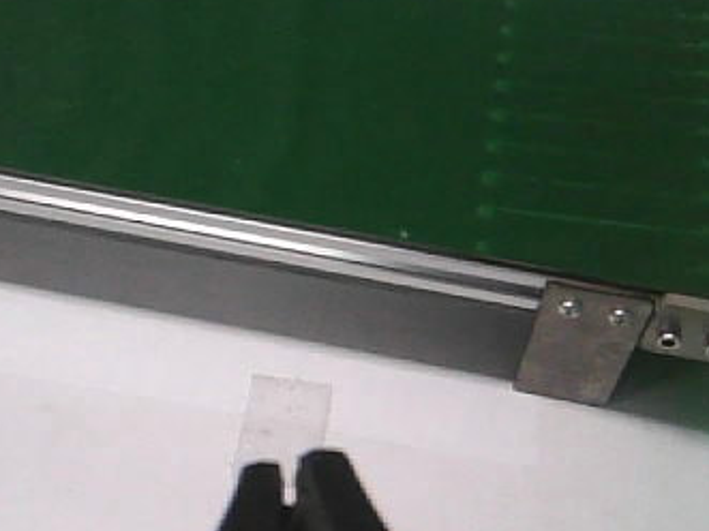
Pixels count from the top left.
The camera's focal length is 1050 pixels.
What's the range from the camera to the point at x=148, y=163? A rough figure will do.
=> approximately 35cm
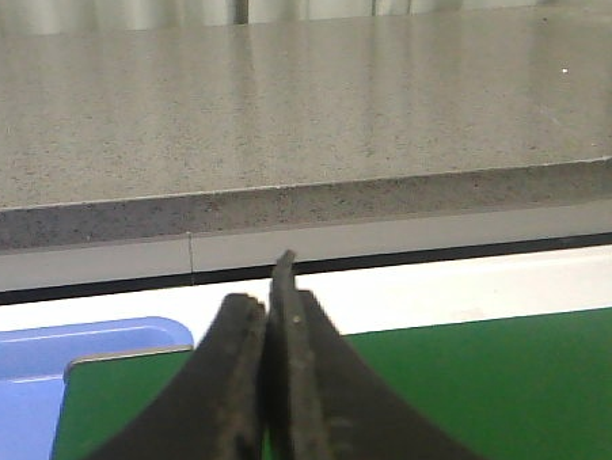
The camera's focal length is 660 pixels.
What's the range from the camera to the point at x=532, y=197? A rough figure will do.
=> approximately 61cm
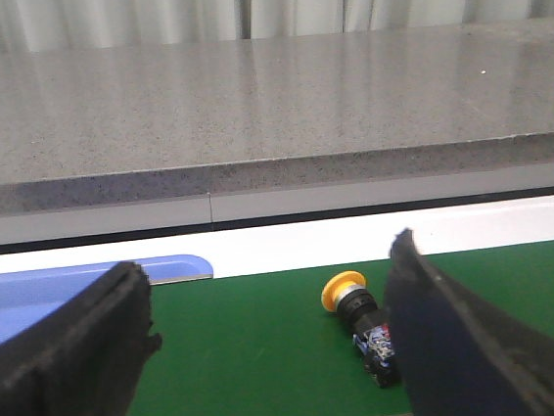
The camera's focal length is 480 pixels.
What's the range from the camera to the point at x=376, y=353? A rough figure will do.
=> approximately 34cm
